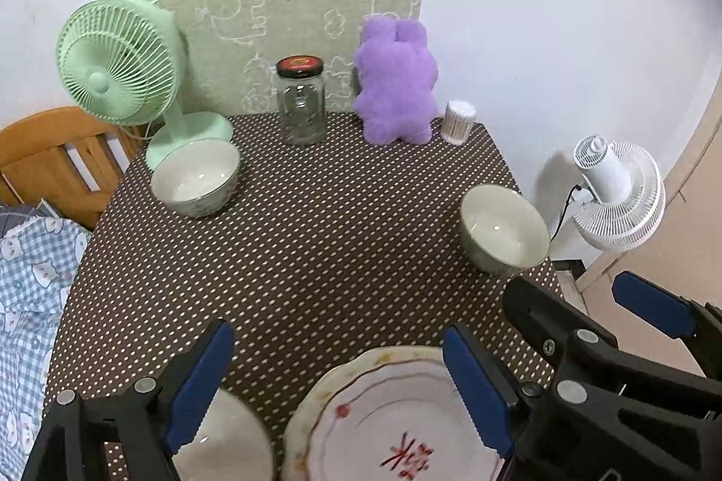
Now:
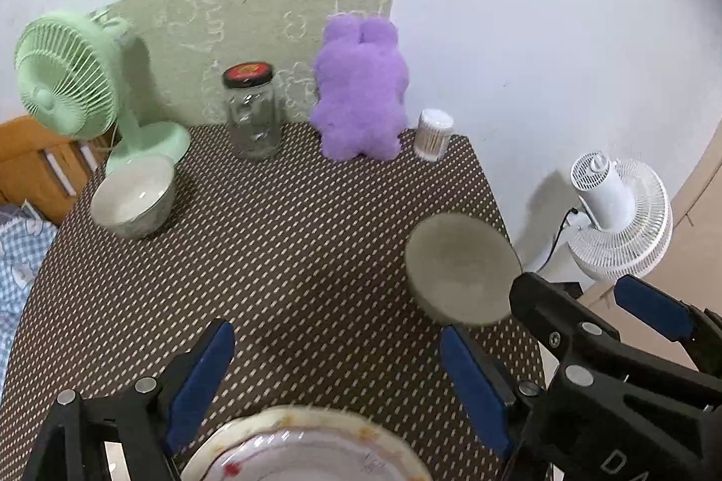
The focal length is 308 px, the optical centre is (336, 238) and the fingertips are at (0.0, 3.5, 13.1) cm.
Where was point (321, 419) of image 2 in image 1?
[413, 353]
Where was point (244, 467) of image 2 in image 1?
[352, 408]
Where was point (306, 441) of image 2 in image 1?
[403, 375]
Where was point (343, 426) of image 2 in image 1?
[433, 356]
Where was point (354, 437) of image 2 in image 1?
[443, 366]
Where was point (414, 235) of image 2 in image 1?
[462, 203]
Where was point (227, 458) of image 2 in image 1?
[337, 401]
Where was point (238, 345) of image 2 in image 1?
[314, 310]
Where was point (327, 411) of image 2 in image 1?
[415, 347]
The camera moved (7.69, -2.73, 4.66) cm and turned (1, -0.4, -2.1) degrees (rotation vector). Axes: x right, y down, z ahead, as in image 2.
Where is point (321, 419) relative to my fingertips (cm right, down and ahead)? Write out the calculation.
Match in image 1: (413, 353)
Lens distortion: too large to triangulate
Estimated depth ≈ 20.0 cm
Right of the camera ≈ -1.1 cm
Down from the camera ≈ 13.4 cm
Offset = (right, down, depth) − fingertips = (-1.1, 13.4, 20.0) − (0.0, 3.5, 13.1) = (-1.1, 9.9, 6.9) cm
Would the fingertips close on that exact spot? no
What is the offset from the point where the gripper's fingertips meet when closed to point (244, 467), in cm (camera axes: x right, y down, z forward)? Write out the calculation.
Match in image 1: (352, 408)
Lens distortion: too large to triangulate
Estimated depth ≈ 17.4 cm
Right of the camera ≈ -6.8 cm
Down from the camera ≈ 17.0 cm
Offset = (right, down, depth) − fingertips = (-6.8, 17.0, 17.4) − (0.0, 3.5, 13.1) = (-6.8, 13.5, 4.3) cm
Would the fingertips close on that exact spot? no
